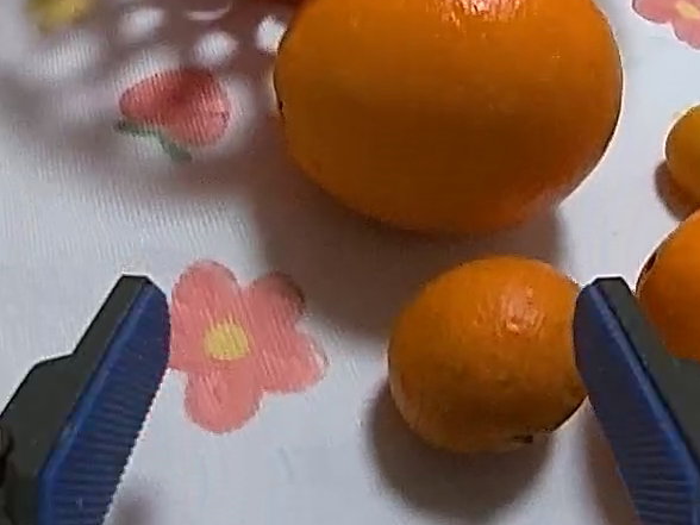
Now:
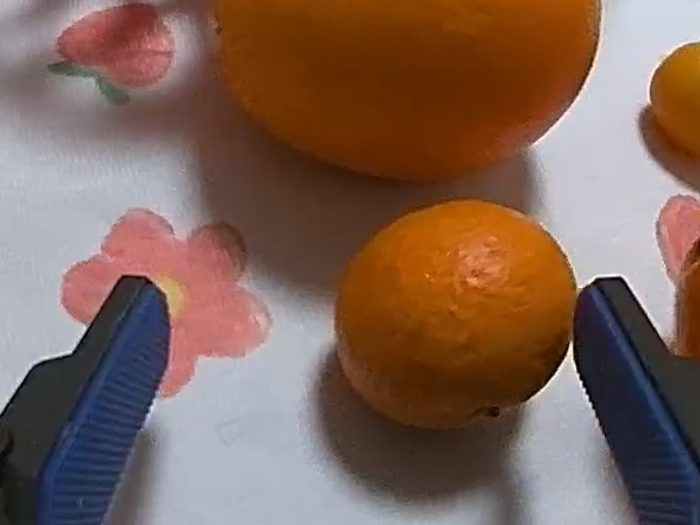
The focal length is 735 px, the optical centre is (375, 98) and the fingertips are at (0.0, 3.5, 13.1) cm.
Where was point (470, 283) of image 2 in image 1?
[509, 329]
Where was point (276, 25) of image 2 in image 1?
[336, 102]
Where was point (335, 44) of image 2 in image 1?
[387, 117]
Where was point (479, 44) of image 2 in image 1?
[517, 120]
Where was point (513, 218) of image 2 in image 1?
[547, 271]
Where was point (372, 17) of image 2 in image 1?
[423, 98]
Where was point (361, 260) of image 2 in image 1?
[412, 309]
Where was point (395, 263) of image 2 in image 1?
[444, 312]
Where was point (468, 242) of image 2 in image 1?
[507, 292]
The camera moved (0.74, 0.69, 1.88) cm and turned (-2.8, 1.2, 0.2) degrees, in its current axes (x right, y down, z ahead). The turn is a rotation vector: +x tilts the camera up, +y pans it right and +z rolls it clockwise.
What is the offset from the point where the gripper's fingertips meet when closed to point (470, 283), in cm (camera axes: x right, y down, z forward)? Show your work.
Same point in image 1: (509, 329)
Lens distortion: too large to triangulate
Depth ~ 11.9 cm
Right of the camera = (x - centre x) * depth / focal length = (470 - 375) * 11.9 / 735 = 1.5 cm
Down from the camera = (y - centre y) * depth / focal length = (283 - 98) * 11.9 / 735 = 3.0 cm
From the fingertips = (right, down, depth) - fingertips = (1.5, 3.0, 11.9) - (0.0, 3.5, 13.1) = (1.5, -0.5, -1.2) cm
Between the fingers? yes
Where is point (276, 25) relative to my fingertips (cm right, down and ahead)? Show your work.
Same point in image 1: (336, 102)
Lens distortion: small
With the camera's turn undone = (336, 102) rotated by (2.8, -1.2, -0.2) degrees = (320, 66)
Shift in x = 320 - 276 = 44 px
Pixels from centre = 320 - 375 = -55 px
Depth = (focal length * move right - pixels from centre * move ahead) / shift = (735 * 0.74 - (-55) * 1.88) / 44 = (543.9 - (-103.4)) / 44 = 647.3 / 44 = 14.7 cm
Right of the camera = (x - centre x) * depth / focal length = (276 - 375) * 14.7 / 735 = -2.0 cm
Down from the camera = (y - centre y) * depth / focal length = (25 - 98) * 14.7 / 735 = -1.5 cm
From the fingertips = (right, down, depth) - fingertips = (-2.0, -1.5, 14.7) - (0.0, 3.5, 13.1) = (-2.0, -5.0, 1.6) cm
Between the fingers? no
